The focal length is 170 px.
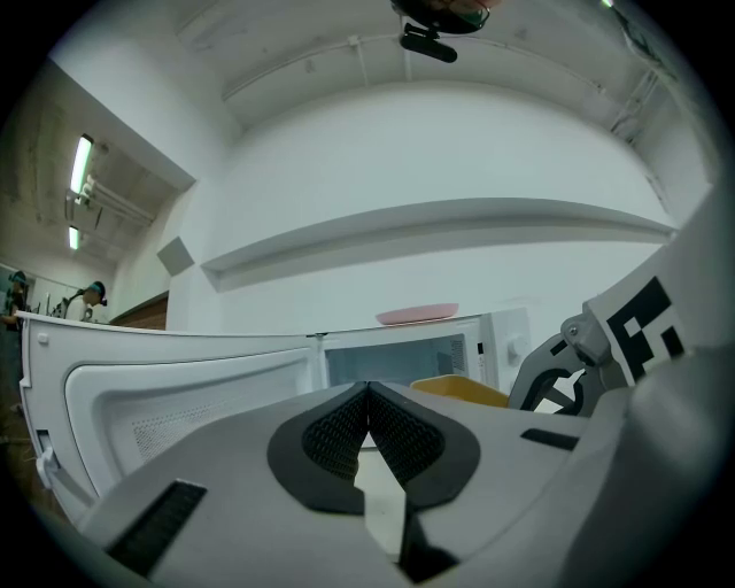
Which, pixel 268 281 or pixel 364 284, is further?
pixel 268 281

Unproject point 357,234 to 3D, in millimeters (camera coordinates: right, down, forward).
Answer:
(-41, -295, 835)

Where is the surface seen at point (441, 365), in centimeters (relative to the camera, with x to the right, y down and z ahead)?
(21.8, 20.8, 45.5)

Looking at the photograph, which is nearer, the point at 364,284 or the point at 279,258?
the point at 364,284

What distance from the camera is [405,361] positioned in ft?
1.84

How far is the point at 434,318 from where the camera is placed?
1.342 ft

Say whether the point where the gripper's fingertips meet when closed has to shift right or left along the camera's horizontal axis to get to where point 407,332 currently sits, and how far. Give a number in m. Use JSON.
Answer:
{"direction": "right", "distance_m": 0.070}

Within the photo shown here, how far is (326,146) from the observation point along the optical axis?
2.747 ft

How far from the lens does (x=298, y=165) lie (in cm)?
84.0

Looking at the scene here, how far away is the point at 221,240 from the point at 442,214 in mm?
1238

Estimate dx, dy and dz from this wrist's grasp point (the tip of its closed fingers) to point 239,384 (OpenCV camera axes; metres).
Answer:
(-0.137, 0.039, 0.032)

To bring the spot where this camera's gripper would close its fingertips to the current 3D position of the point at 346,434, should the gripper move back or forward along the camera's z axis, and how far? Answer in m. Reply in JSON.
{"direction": "back", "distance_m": 0.036}

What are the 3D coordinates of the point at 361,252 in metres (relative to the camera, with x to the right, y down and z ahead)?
(-0.023, -0.203, 0.821)

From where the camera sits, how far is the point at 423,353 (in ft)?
1.80

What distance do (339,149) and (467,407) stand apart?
1.16m

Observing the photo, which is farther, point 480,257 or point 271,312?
point 271,312

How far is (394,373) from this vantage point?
568mm

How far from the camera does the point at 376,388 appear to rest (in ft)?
0.32

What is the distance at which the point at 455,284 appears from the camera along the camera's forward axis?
71.0 cm

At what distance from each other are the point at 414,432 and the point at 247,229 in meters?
1.08

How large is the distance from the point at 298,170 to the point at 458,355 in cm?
113.9

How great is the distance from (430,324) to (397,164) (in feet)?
2.55

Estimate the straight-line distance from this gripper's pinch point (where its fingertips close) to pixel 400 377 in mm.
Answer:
517

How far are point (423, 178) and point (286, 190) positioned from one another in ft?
2.30

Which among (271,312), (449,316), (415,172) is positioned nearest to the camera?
(449,316)

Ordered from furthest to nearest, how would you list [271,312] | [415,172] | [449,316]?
[271,312] > [415,172] > [449,316]

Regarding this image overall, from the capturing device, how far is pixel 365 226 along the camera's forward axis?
77.6cm
